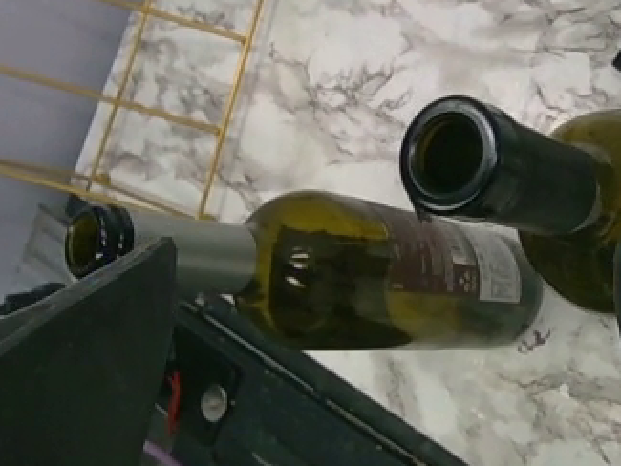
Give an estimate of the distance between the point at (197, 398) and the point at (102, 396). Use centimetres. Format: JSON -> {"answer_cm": 56.2}
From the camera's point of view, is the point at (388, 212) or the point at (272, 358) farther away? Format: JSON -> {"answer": "point at (272, 358)"}
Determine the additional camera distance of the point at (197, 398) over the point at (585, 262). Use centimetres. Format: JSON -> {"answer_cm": 43.8}
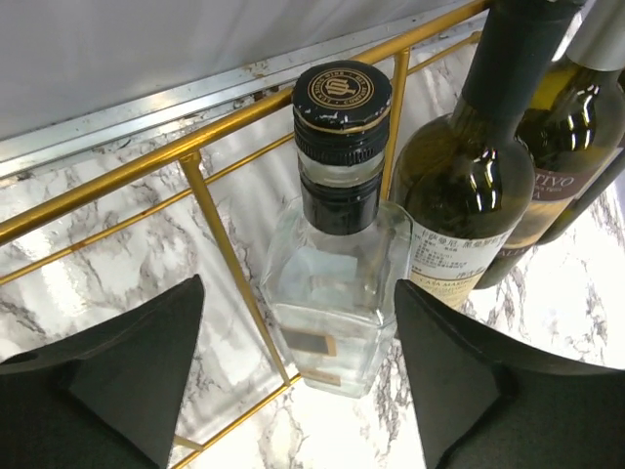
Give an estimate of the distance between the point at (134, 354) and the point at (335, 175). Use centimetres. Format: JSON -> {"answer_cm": 7.2}
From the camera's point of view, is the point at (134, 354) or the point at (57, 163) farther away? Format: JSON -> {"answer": "point at (57, 163)"}
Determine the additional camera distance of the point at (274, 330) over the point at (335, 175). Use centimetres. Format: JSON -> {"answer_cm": 22.7}
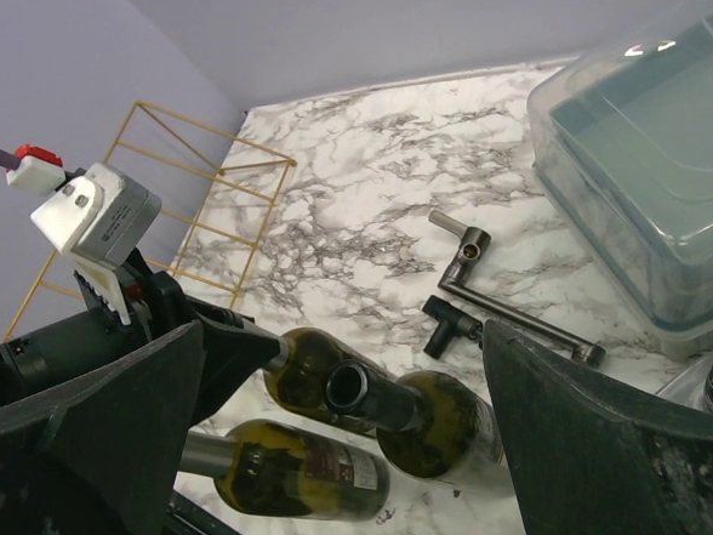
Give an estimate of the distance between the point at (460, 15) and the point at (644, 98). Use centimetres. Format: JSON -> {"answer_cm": 41.9}
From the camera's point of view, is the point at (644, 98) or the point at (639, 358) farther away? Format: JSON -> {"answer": "point at (639, 358)"}
